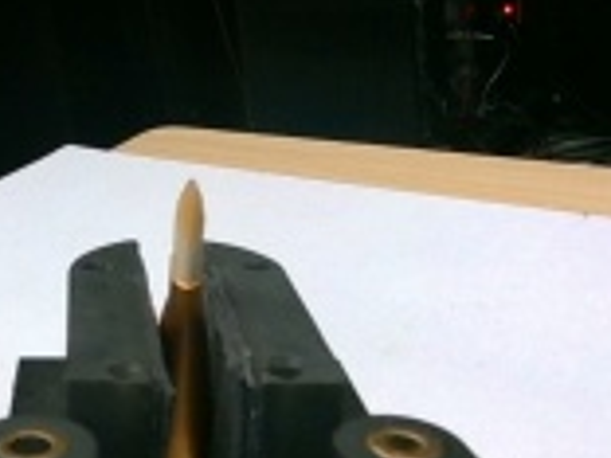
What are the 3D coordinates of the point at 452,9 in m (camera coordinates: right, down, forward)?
(0.301, -0.476, 2.002)

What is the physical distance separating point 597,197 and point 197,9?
3.973ft

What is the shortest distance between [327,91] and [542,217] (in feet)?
4.18

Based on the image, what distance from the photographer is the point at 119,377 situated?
0.244ft

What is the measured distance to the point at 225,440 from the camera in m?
0.08

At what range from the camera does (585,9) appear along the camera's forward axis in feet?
6.47

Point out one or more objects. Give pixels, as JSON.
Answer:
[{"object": "pencil", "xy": [182, 381]}]

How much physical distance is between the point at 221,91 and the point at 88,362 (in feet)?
5.45

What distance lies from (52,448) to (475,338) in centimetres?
32.5

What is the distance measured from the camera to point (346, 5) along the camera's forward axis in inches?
64.03

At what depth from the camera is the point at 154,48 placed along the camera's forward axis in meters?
1.55

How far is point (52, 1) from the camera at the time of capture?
1.58 metres

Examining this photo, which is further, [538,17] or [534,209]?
[538,17]

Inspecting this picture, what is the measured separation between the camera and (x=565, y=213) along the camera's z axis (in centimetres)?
47.0

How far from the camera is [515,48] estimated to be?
6.825ft

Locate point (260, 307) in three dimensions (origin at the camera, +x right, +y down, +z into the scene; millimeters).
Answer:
(-5, 8, 91)

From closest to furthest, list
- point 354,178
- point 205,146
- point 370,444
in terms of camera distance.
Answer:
point 370,444, point 354,178, point 205,146

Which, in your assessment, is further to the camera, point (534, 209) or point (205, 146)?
point (205, 146)
